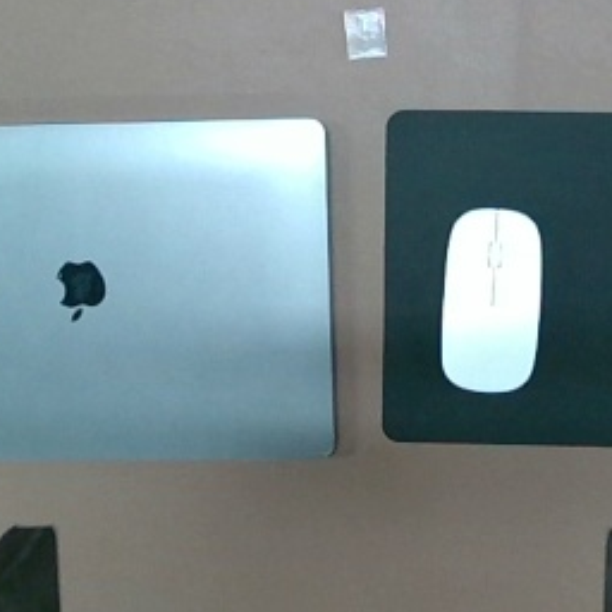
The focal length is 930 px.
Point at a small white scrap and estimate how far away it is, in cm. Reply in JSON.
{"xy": [362, 22], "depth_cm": 56.6}
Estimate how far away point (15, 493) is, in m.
0.60
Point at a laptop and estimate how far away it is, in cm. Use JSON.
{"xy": [75, 288], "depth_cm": 57.8}
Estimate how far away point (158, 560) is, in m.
0.60
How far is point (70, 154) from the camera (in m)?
0.57
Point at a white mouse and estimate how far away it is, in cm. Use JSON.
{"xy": [493, 273], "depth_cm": 57.4}
